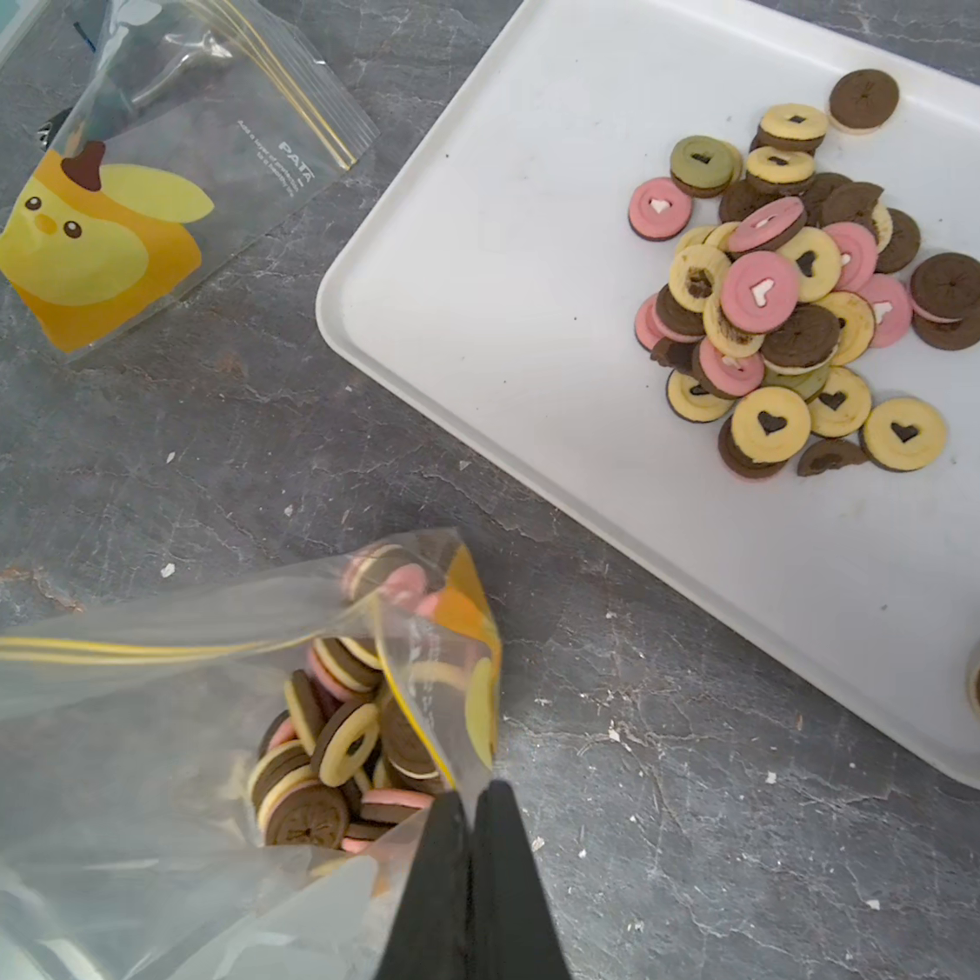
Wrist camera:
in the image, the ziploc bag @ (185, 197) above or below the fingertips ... above
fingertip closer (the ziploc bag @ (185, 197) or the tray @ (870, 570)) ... tray
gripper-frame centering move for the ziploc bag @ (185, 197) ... left: 15.2 cm, then up: 8.5 cm
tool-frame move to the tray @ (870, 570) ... right: 17.5 cm, then down: 4.9 cm, then forward: 15.4 cm
